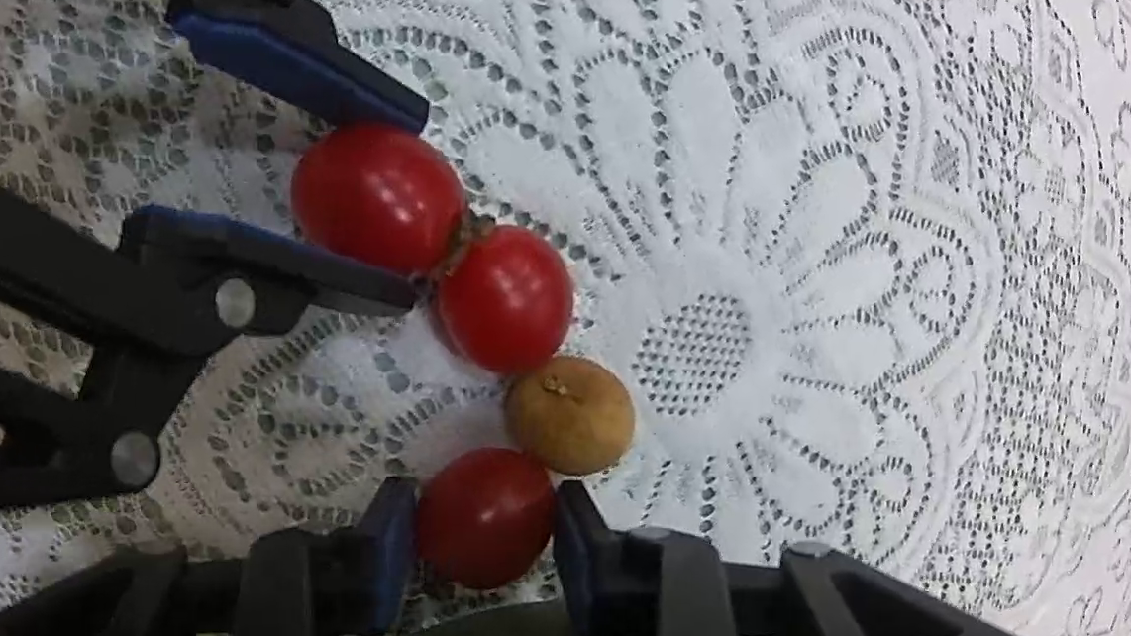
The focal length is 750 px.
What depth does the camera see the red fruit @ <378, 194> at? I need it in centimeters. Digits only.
13.3
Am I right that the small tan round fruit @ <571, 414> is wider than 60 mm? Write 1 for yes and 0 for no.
0
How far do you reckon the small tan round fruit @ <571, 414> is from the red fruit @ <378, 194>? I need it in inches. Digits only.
2.4
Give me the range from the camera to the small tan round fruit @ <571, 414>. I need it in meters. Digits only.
0.156
